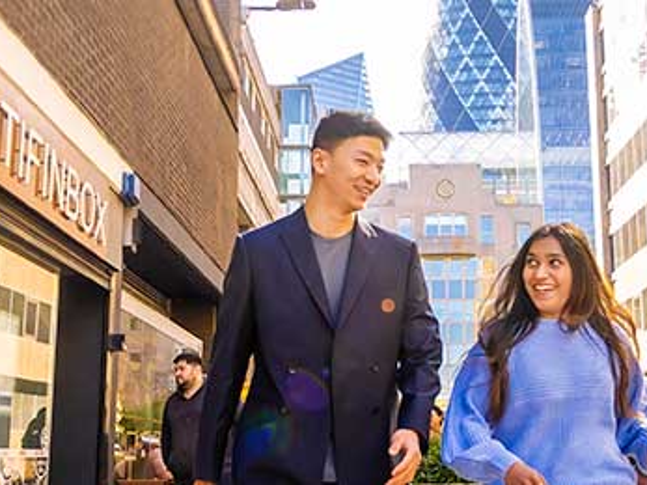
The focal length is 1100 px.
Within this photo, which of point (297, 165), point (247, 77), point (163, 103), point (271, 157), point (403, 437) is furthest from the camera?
point (297, 165)

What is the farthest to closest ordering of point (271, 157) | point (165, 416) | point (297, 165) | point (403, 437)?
point (297, 165) > point (271, 157) > point (165, 416) > point (403, 437)

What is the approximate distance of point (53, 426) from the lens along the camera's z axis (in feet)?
28.8

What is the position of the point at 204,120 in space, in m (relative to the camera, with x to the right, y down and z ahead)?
(-1.55, -1.59, 14.23)

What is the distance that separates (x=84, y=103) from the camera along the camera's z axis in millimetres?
8357

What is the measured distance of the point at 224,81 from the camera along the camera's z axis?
16.3 m

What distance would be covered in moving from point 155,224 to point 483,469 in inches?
333

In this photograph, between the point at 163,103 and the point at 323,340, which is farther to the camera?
the point at 163,103

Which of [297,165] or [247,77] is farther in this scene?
[297,165]

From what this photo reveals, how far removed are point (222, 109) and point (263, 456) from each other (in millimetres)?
13764

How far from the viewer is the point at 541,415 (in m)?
2.96

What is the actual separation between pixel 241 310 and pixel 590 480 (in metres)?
1.06

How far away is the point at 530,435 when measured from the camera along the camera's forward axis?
2.95 meters

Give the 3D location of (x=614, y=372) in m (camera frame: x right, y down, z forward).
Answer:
(0.80, 0.36, 3.06)

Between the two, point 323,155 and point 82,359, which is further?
point 82,359

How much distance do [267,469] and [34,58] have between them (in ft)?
15.7

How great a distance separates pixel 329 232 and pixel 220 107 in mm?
13157

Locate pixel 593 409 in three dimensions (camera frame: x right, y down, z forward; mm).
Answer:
(713, 441, 2941)

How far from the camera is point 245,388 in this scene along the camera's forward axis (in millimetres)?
3296

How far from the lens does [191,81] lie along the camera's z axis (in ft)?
43.6

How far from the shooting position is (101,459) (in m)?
8.83

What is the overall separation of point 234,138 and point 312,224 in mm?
14788

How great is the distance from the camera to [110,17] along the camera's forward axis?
9.12m
